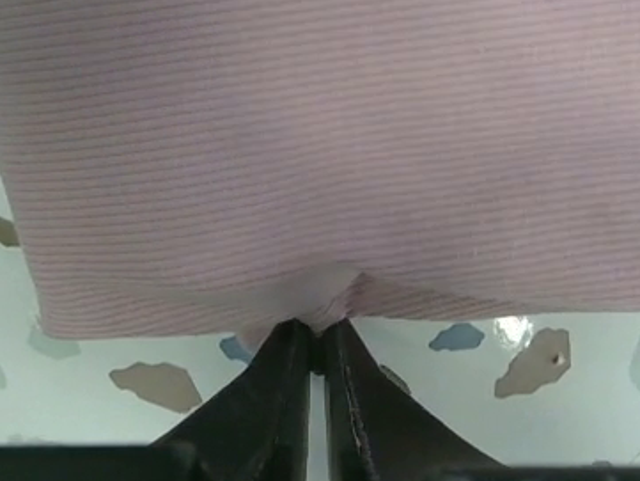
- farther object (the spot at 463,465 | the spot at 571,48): the spot at 571,48
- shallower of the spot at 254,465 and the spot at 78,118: the spot at 254,465
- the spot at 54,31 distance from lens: 12 cm
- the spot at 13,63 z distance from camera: 12 cm
